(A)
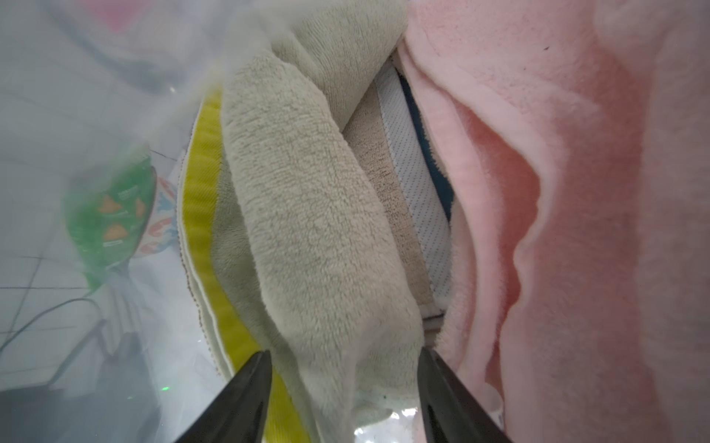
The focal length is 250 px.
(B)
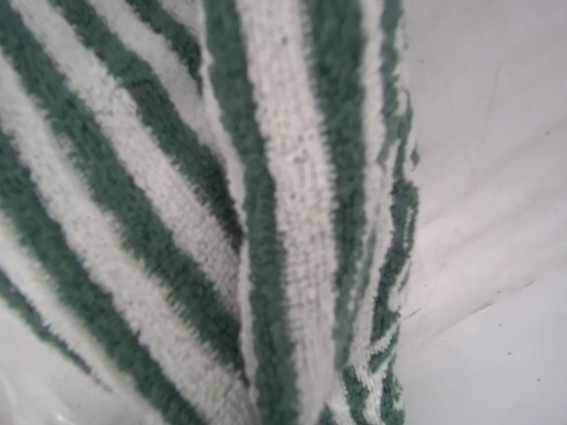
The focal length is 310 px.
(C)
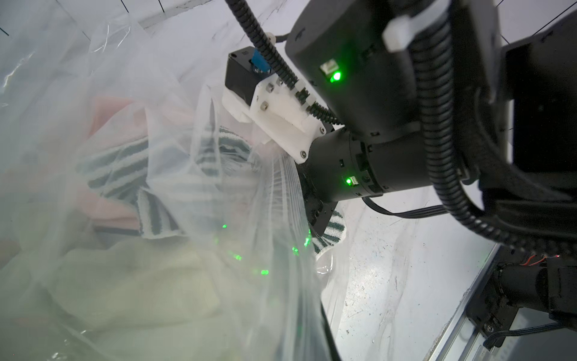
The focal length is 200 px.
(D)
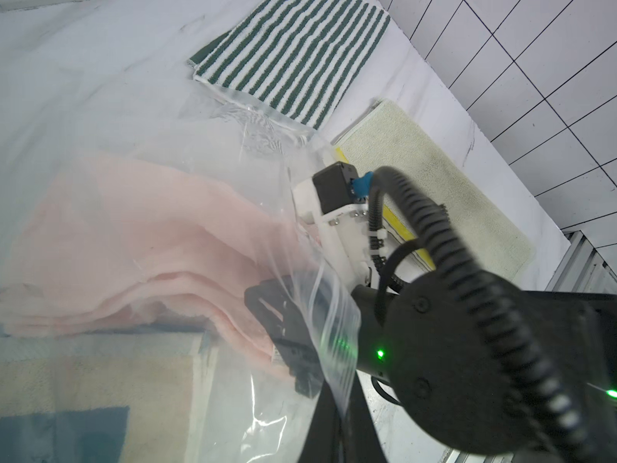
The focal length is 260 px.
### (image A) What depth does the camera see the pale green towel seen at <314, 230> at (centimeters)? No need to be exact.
About 10 cm.

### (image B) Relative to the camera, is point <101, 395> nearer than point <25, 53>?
Nope.

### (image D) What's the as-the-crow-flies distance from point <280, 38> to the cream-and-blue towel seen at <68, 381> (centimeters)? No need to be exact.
About 46 cm.

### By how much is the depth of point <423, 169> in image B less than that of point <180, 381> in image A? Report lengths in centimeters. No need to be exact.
16 cm.

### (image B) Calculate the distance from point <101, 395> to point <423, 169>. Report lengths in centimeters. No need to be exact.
About 17 cm.

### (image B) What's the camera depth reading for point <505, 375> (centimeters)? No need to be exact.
About 14 cm.

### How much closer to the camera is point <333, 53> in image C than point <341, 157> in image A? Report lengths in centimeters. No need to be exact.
3 cm.

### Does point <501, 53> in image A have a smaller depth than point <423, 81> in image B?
Nope.

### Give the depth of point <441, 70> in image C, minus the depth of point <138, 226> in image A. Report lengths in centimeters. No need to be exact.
-21 cm.

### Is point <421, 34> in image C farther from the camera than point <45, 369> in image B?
Nope.

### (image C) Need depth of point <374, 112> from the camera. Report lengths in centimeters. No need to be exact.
About 9 cm.

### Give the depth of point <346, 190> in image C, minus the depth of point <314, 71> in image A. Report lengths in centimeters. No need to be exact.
2 cm.

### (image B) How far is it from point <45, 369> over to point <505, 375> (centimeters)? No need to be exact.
About 21 cm.

